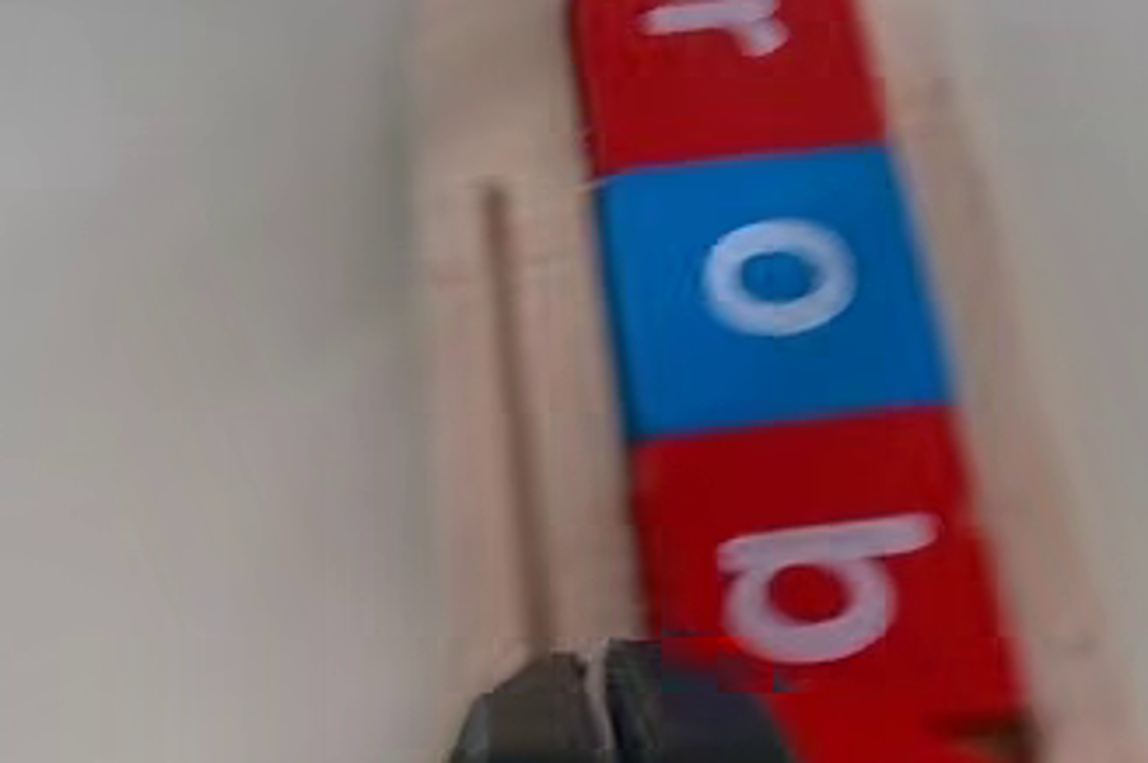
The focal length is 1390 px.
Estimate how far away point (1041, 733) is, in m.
0.115
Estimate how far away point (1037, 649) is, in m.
0.119
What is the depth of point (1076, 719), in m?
0.117
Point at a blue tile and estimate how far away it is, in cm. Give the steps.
Pixel: (771, 292)
Edge pixels: (613, 308), (922, 270)
Apparent span = √((922 - 613)² + (308 - 270)²) = 311 px
True span ≈ 2.9 cm
Distance = focal length · true span / apparent span = 1390 · 2.9 / 311 = 13.0 cm
